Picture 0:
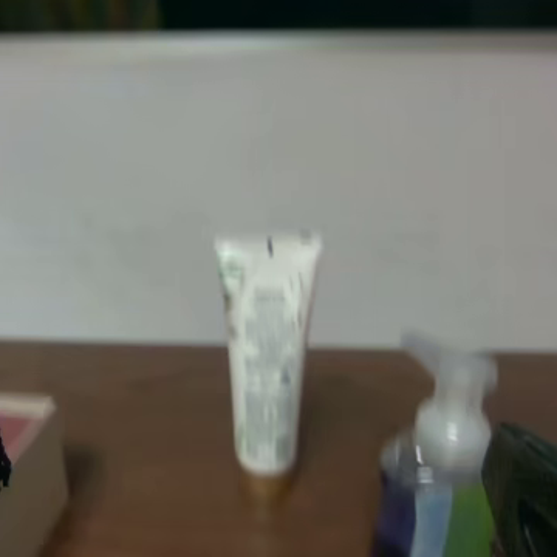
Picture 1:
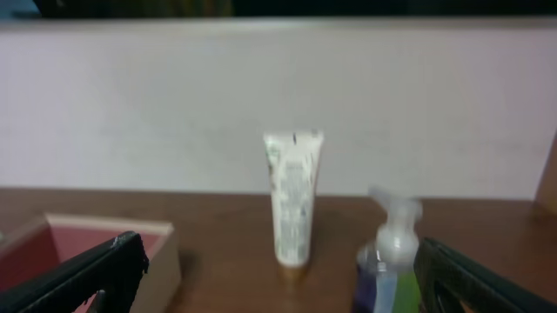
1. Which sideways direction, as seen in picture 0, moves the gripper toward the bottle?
right
